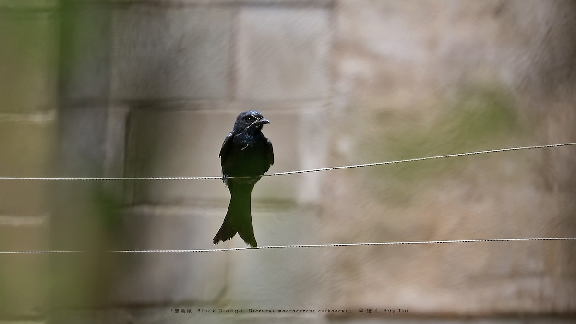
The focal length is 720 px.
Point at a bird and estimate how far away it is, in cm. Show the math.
Location: (247, 165)
Endpoints: (231, 238), (251, 110)
Apparent span = sqrt((251 - 231)^2 + (238 - 110)^2) = 130 px
Actual span: about 25.0 cm
Distance from the camera = focal length * actual span / apparent span = 720 * 25.0 / 130 = 138.5 cm
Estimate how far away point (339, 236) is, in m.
1.432
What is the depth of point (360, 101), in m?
1.460
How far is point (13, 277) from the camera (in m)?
1.431
